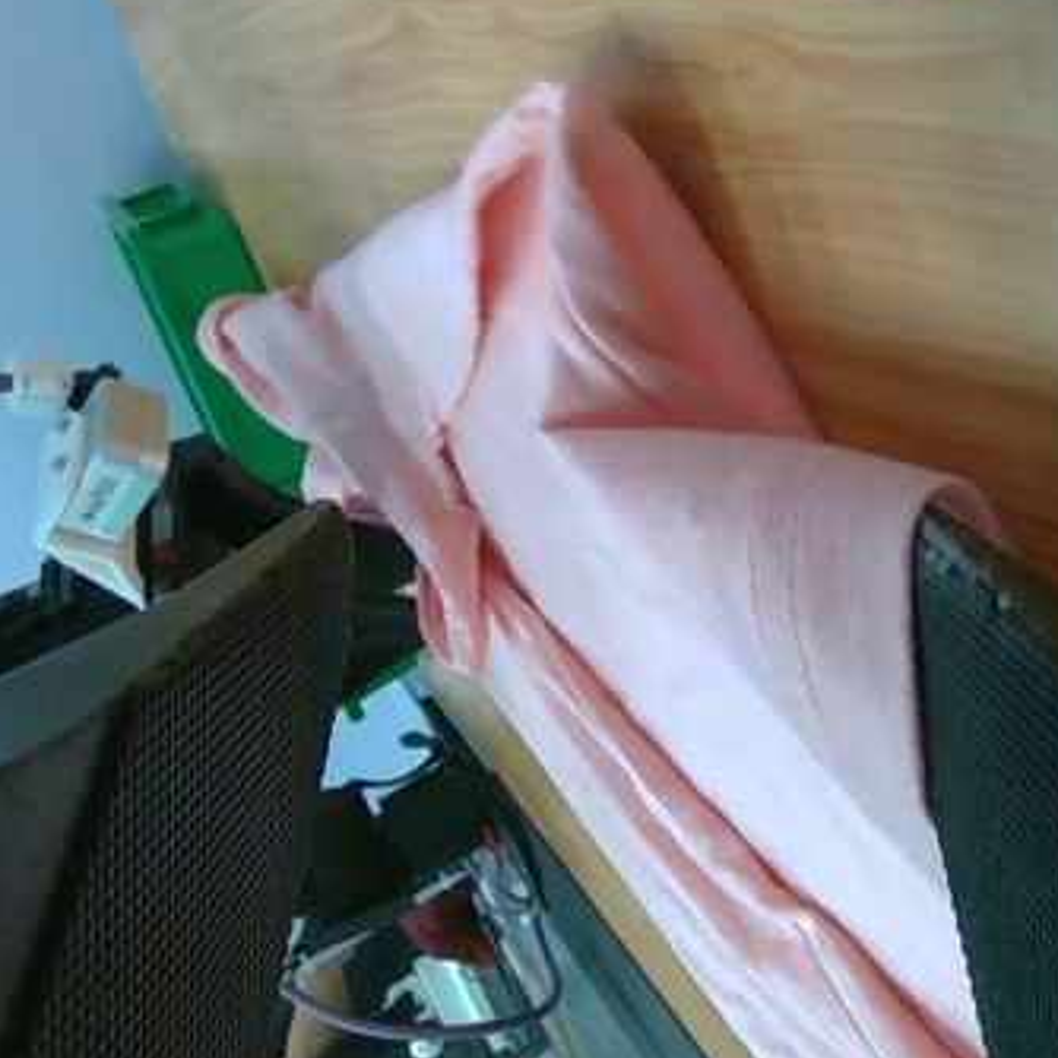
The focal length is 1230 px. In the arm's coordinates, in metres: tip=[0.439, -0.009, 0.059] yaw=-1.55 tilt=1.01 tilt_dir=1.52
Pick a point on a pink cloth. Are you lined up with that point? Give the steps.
Pink cloth: at (714, 758)
Spot straight below the gripper: (913, 375)
Error right in the picture ~ -0.038 m
Error up in the picture ~ -0.182 m
Picture right, in the arm's axes = (cos(yaw), sin(yaw)) = (cos(-1.55), sin(-1.55)) = (0.021, -1.000)
Picture up, in the arm's axes = (-sin(yaw), cos(yaw)) = (1.000, 0.021)
Move = error right * picture right + error up * picture up = -0.038 * (0.021, -1.000) + (-0.182) * (1.000, 0.021) = (-0.183, 0.034) m
Goal = tip + move = (0.439, -0.009) + (-0.183, 0.034) = (0.256, 0.025) m
Length of the move = sqrt((-0.183)**2 + 0.034**2) = 0.186 m
Lined up (within 0.02 m)? 0.186 >= 0.02, so no
